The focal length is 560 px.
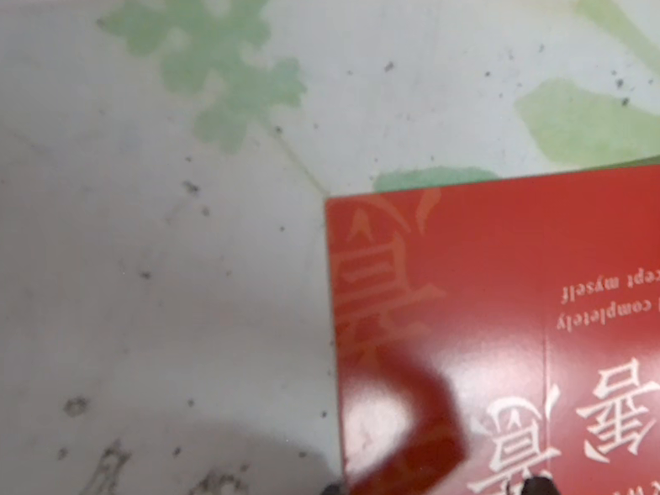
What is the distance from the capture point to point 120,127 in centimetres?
8.5

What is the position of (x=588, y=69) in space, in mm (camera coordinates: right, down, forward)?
(49, -32, 98)

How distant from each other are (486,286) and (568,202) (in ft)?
0.073

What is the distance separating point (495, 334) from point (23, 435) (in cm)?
7.3

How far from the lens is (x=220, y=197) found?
3.51 inches

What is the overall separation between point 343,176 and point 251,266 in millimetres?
19

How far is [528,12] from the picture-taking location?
3.68 inches

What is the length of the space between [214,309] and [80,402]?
2.1 centimetres

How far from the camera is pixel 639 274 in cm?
10.6

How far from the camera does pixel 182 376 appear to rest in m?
0.093

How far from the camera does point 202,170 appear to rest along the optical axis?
0.088m

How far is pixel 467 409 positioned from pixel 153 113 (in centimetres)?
7.0

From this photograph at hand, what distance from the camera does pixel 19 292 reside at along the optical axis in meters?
0.086

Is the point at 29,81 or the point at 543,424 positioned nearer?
the point at 29,81

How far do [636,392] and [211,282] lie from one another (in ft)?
0.284

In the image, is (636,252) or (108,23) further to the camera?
(636,252)

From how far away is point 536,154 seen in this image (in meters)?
0.099

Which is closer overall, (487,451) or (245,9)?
(245,9)

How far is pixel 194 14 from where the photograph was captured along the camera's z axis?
0.084m

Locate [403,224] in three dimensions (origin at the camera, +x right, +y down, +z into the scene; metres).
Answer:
(0.013, -0.004, 0.096)

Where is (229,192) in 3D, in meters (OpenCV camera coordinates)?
(-0.014, -0.008, 0.089)
